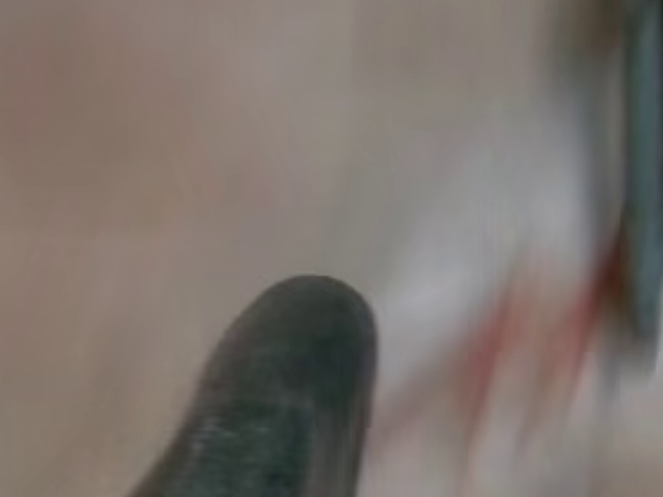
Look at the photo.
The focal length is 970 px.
**Please determine how far apart the point at (184, 460) and the blurred keys at (661, 98) are.
[A] 42 mm
[B] 190 mm
[C] 90 mm
[D] 403 mm**
C

**Please determine how far apart the point at (79, 79) and the point at (312, 210) are.
[A] 19 mm
[B] 44 mm
[C] 29 mm**
C

**Please determine how far apart the point at (602, 124) and the point at (590, 483) are.
[A] 58 mm
[B] 107 mm**
A

**Please determine how far apart the point at (519, 98) and the point at (540, 34) are. I need it in millimeters. Roughly is fine.**
8 mm.

**Is the blurred keys at (661, 98) in excess of 60 mm from the lens?
[A] No
[B] Yes**
B

**For this image, determine the depth of the point at (184, 460).
[A] 34 mm
[B] 67 mm**
B

**Which is the more distant of the point at (312, 210) and the point at (590, 483)?
[A] the point at (312, 210)
[B] the point at (590, 483)**
B

**In this picture, how far from the camera is the point at (519, 98)?
[A] 123 mm
[B] 26 mm
[C] 73 mm
[D] 43 mm**
A

